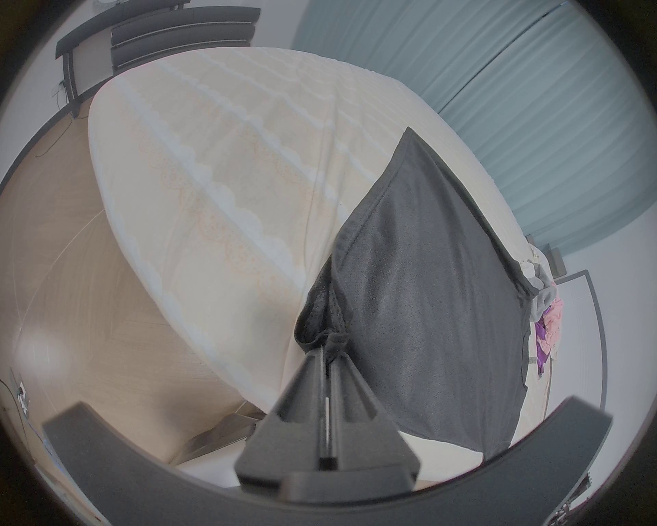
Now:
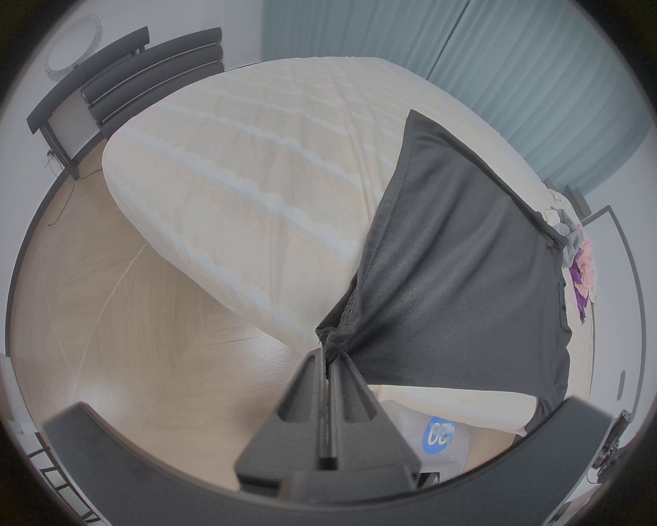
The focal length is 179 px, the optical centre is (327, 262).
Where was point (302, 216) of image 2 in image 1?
[227, 197]
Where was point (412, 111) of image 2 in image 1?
[408, 129]
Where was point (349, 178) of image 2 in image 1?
[303, 170]
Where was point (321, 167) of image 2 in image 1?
[275, 150]
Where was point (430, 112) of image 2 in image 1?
[428, 138]
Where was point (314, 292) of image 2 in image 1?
[209, 289]
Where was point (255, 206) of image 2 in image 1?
[183, 175]
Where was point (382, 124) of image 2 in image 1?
[369, 130]
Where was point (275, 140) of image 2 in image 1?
[239, 114]
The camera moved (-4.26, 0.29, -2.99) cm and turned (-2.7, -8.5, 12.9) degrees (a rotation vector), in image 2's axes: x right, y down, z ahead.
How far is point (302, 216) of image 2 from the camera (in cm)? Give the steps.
Same point in image 1: (227, 197)
Lens distortion: too large to triangulate
Depth by eye ≈ 15.3 cm
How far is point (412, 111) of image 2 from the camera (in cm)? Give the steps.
Same point in image 1: (408, 129)
Lens distortion: too large to triangulate
Depth by eye ≈ 28.4 cm
